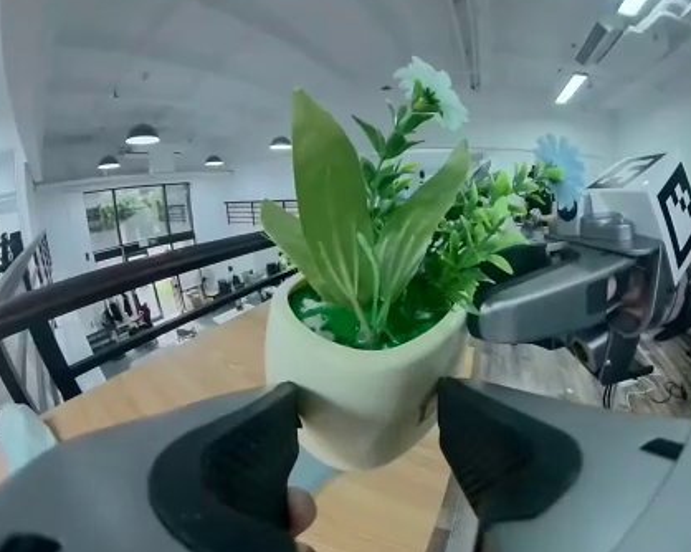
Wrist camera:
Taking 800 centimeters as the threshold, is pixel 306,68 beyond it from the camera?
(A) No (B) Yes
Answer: A
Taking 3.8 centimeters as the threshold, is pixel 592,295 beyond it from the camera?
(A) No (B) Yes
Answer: B
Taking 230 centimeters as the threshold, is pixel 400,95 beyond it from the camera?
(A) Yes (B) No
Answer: A
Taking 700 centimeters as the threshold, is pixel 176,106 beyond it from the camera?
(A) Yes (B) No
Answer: B
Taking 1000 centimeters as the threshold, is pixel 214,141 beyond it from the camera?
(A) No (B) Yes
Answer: A
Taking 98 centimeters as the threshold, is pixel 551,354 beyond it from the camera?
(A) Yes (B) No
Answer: A
